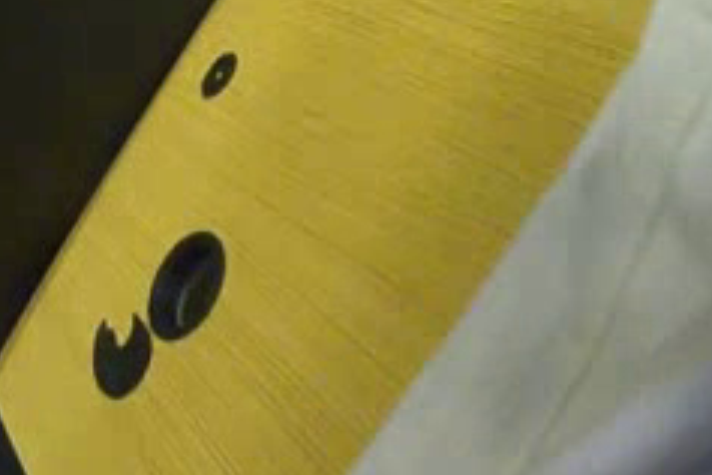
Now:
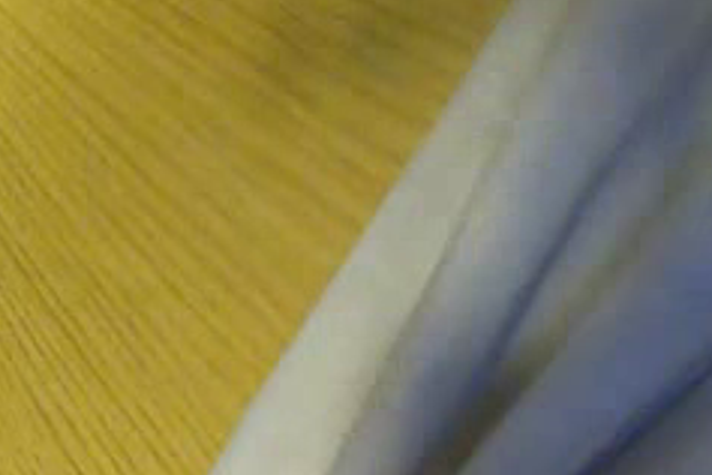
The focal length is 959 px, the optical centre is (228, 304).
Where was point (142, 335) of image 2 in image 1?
out of view
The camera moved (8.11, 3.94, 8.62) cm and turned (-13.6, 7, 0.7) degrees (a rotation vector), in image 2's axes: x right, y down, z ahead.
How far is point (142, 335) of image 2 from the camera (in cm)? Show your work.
Match in image 1: out of view, so can't triangulate
Depth ≈ 19.0 cm
